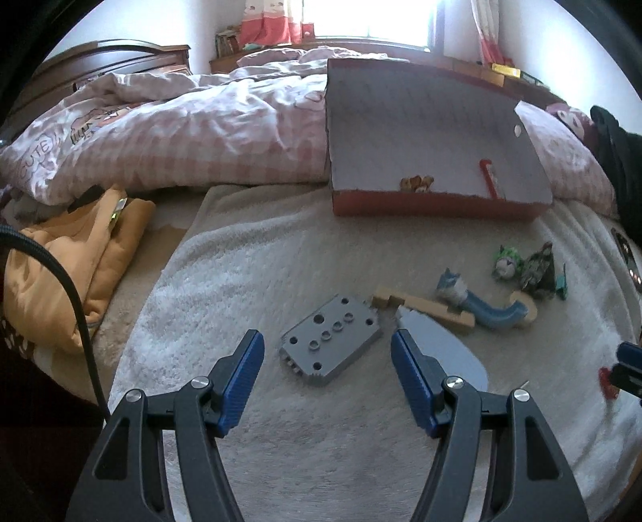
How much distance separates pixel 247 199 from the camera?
0.274m

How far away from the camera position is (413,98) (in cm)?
25.5

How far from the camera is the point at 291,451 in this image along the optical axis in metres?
0.110

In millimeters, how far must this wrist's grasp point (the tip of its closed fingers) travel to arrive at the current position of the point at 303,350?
27

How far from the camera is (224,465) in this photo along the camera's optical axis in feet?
0.330

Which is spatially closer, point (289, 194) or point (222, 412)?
point (222, 412)

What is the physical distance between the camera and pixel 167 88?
40.8cm

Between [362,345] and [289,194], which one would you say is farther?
[289,194]

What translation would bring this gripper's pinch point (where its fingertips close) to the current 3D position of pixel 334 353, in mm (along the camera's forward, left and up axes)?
(15, -5, -17)

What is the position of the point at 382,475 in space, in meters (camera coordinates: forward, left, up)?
(0.097, -0.031, -0.113)

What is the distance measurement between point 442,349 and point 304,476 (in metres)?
0.112

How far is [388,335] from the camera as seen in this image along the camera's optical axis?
159 mm

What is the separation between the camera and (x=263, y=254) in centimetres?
21.6

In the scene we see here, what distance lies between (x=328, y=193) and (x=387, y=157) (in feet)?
0.274

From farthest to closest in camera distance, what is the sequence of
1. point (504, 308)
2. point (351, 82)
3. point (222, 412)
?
point (351, 82) → point (504, 308) → point (222, 412)

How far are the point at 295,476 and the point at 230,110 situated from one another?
1.347 feet

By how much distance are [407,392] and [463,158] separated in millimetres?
304

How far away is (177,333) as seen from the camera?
163mm

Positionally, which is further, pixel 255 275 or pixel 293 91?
pixel 293 91

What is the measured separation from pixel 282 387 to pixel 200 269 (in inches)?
5.30

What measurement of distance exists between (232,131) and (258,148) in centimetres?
5.3

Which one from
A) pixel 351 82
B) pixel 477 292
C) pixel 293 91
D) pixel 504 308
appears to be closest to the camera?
pixel 504 308

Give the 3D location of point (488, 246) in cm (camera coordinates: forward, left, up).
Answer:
(21.2, -16.6, 2.3)

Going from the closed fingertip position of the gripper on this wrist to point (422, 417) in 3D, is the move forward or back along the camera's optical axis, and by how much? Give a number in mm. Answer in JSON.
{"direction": "back", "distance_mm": 63}

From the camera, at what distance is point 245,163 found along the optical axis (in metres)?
0.266

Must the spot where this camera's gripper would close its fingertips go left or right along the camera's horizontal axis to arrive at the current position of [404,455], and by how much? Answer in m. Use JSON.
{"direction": "right", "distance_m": 0.044}

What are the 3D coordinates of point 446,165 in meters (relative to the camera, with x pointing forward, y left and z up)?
(0.262, -0.151, 0.130)
